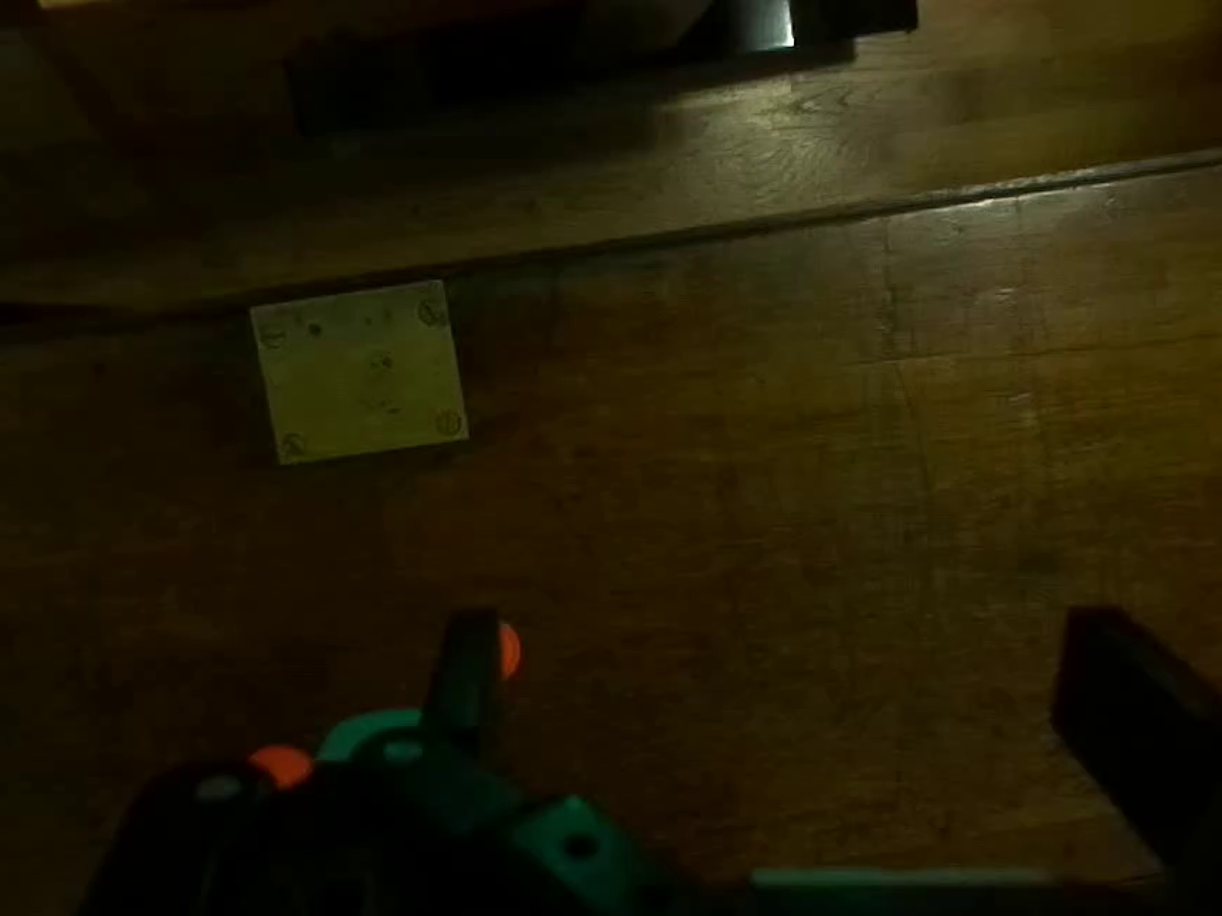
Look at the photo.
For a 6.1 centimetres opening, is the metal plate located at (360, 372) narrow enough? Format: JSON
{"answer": false}
